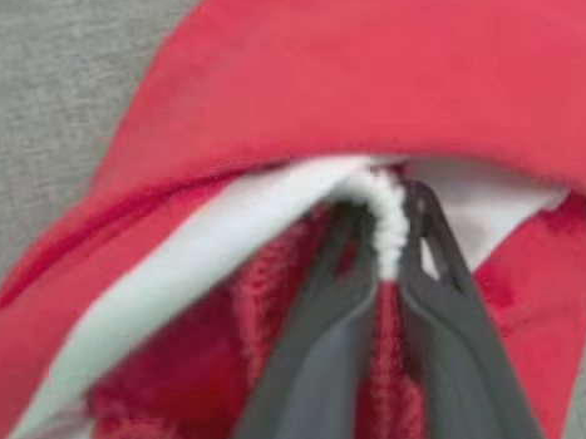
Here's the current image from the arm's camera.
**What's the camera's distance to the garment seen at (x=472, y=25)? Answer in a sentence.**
From where the picture was taken, the garment seen at (x=472, y=25) is about 4.4 inches away.

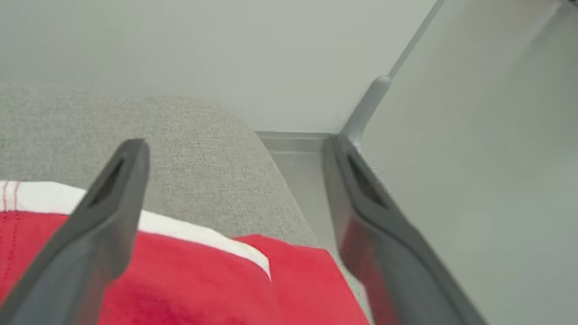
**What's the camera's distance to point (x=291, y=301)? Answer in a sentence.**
From where the picture was taken, point (x=291, y=301) is about 11.0 inches away.

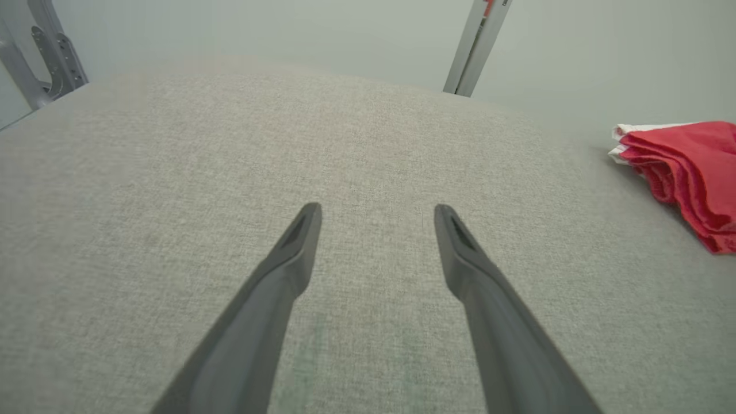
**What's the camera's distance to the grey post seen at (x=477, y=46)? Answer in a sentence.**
From where the picture was taken, the grey post seen at (x=477, y=46) is about 25.1 inches away.

